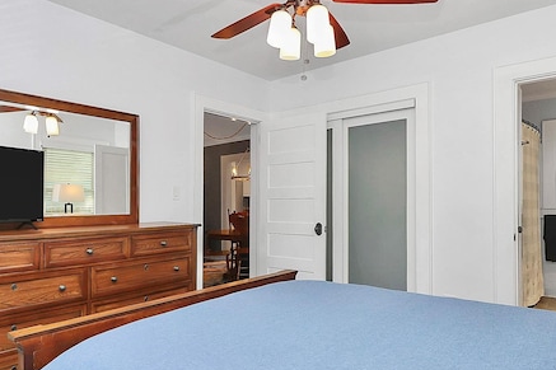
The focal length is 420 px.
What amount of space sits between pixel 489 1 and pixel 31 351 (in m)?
3.25

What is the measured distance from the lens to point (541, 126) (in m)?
5.07

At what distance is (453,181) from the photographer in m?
3.34

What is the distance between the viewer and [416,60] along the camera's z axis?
359cm

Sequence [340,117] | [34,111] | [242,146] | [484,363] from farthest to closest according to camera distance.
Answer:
[242,146] → [340,117] → [34,111] → [484,363]

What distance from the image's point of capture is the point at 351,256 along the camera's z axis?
162 inches

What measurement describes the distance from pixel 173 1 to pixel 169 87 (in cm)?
87

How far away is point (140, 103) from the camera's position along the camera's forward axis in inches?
135

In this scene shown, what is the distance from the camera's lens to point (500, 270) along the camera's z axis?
306 cm

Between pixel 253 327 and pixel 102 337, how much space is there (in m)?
0.47

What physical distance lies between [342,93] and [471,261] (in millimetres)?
1878

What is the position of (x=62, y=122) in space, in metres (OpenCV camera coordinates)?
(-1.49, -0.43, 2.95)

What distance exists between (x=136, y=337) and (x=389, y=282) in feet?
9.87

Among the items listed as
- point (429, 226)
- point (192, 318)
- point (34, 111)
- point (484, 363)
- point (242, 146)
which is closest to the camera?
point (484, 363)

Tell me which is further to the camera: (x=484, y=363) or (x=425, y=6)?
(x=425, y=6)

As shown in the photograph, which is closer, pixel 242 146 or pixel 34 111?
pixel 34 111

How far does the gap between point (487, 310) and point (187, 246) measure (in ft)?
6.90

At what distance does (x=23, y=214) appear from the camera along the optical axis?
8.44 feet

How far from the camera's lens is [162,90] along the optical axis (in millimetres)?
3596

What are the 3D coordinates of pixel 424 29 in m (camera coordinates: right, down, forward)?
(1.14, -1.20, 3.36)

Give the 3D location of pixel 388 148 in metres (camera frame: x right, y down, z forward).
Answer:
(1.02, -0.34, 3.94)

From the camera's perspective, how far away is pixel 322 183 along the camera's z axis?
13.2 feet
